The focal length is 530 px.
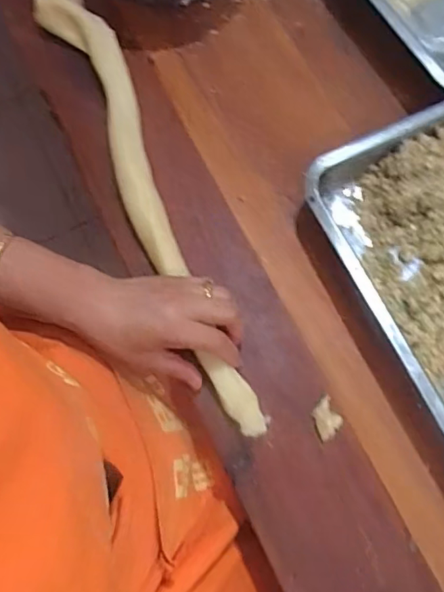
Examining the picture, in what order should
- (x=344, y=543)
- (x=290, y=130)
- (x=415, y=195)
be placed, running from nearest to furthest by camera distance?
(x=344, y=543)
(x=415, y=195)
(x=290, y=130)

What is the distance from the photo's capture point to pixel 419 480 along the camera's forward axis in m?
0.46

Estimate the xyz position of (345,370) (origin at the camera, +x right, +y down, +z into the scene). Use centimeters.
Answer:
(11.9, 7.1, 49.8)

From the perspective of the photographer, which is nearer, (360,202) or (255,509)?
(255,509)

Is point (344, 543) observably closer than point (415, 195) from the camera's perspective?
Yes

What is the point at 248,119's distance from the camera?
0.60 metres

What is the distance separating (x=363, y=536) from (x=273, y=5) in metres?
0.60

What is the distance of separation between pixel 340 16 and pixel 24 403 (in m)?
0.57

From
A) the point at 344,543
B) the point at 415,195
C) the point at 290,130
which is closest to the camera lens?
the point at 344,543

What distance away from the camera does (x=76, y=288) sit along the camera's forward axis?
45.0 centimetres

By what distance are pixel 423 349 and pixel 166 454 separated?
0.26m

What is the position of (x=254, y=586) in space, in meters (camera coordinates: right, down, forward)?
(0.032, 0.283, 0.500)

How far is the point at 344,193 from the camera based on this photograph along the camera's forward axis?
1.796 feet

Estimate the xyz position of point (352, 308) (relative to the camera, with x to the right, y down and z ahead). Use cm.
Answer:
(13.0, 1.3, 51.9)

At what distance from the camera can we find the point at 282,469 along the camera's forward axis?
468mm

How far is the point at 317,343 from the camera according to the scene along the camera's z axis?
0.51 m

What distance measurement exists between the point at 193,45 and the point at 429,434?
0.50m

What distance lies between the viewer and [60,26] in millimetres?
631

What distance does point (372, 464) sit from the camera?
1.536ft

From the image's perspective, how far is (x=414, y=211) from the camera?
0.52 meters

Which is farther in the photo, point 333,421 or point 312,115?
point 312,115

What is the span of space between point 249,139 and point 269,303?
18.7 centimetres

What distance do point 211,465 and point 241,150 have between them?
33.4 centimetres
